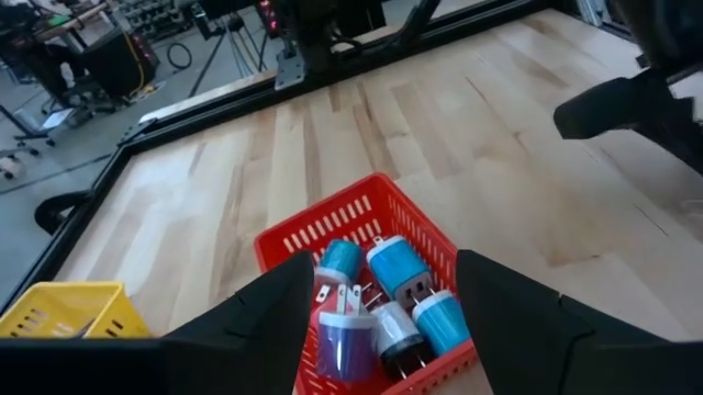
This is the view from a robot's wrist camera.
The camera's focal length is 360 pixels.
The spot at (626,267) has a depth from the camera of 9 inches.
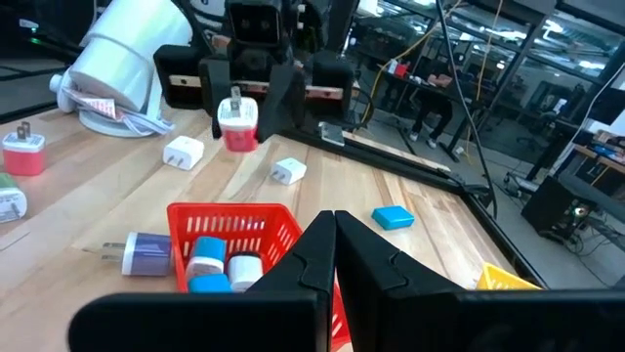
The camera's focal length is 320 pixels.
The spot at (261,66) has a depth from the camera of 12 inches.
